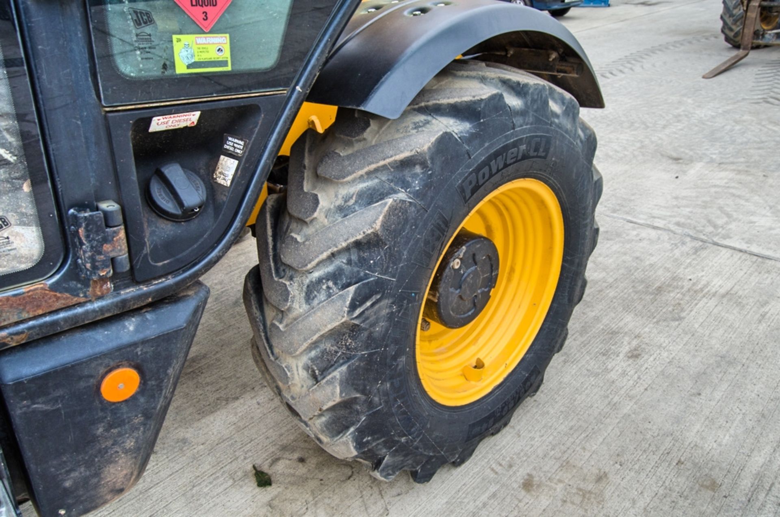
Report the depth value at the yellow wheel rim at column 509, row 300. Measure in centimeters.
266.8 cm
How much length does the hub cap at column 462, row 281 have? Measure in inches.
8.9 in
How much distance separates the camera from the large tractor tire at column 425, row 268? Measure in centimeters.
208.0 cm
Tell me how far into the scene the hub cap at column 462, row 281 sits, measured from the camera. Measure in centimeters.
233.7 cm
